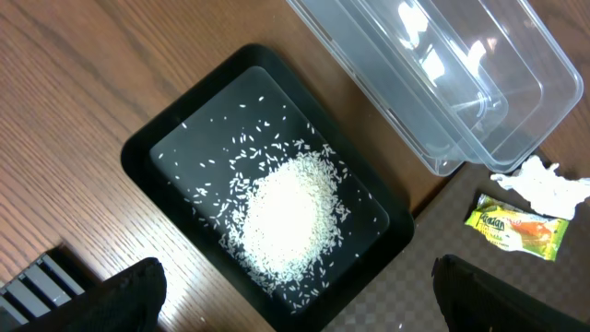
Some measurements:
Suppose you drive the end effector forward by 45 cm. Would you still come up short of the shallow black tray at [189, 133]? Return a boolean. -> false
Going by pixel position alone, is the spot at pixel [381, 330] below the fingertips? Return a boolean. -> True.
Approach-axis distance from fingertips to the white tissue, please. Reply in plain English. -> Around 25.7 cm to go.
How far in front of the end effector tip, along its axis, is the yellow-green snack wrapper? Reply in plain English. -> Something like 23.2 cm.
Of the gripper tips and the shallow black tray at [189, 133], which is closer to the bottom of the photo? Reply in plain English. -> The gripper tips are nearer the bottom of the photo than the shallow black tray at [189, 133].
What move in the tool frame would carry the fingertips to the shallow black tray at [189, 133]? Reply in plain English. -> Move 11.7 cm left, 3.8 cm down and 23.8 cm forward.
